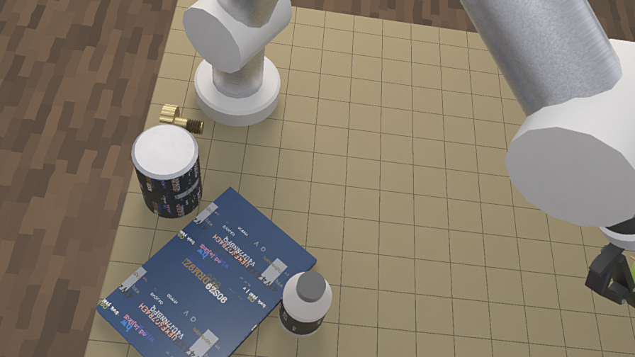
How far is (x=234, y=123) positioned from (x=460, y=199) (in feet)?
1.084

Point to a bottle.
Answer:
(304, 304)

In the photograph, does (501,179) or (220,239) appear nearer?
(220,239)

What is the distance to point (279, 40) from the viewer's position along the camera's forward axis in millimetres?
901

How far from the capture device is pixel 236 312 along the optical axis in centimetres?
67.3

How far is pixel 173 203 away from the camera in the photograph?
27.36 inches

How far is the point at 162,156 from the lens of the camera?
2.135 feet

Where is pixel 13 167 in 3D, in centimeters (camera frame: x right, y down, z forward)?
(-80.5, -2.9, 153.7)

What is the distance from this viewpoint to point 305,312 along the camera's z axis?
608 millimetres

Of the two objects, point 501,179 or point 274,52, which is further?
point 274,52

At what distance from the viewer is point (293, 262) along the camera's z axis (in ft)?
2.334

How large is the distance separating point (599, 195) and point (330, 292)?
1.043 feet

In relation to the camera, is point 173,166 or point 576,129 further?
point 173,166

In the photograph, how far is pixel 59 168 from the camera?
61.08 inches

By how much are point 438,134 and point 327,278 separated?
28.1cm

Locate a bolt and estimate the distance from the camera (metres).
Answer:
[173, 118], 0.760 metres

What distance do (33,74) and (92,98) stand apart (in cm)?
19.3

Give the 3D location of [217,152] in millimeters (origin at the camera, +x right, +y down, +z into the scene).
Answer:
(-136, -35, 790)

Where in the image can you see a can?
(168,170)

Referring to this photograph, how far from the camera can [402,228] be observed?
0.769 m
